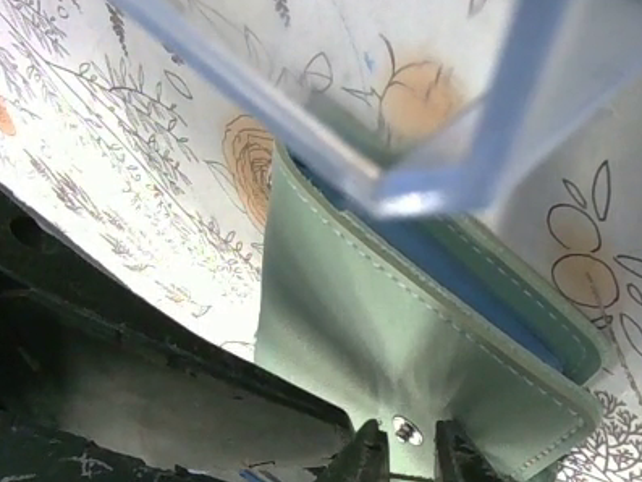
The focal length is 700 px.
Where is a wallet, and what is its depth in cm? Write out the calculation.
Location: (419, 330)
Opposite edges: (276, 153), (528, 478)
Size in the image = sqrt((528 - 276)^2 + (478 - 153)^2) = 411 px
True size ≈ 8.1 cm
Depth = focal length * true size / size in the image = 700 * 8.1 / 411 = 13.8 cm
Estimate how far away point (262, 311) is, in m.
0.17
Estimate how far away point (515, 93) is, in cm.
10.3
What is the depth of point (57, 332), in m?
0.14
